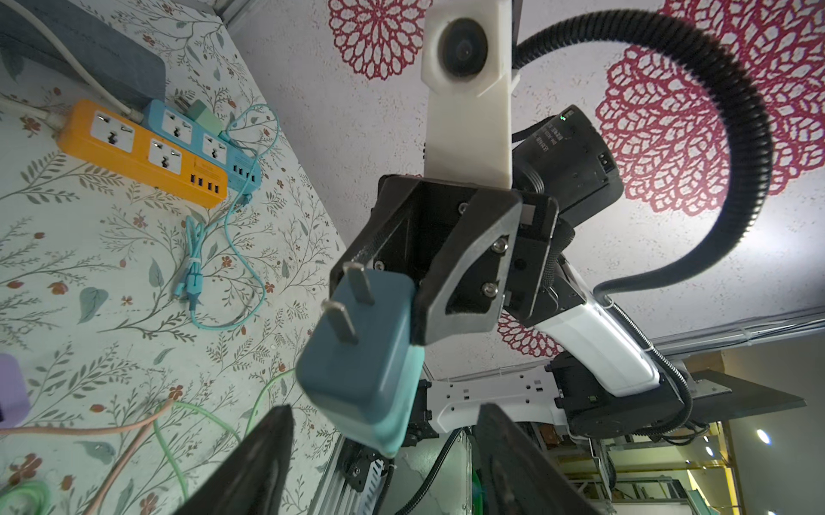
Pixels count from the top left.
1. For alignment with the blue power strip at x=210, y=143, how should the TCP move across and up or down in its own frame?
10 inches left / 1 inch up
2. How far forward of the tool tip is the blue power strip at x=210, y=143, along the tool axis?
roughly 15 inches
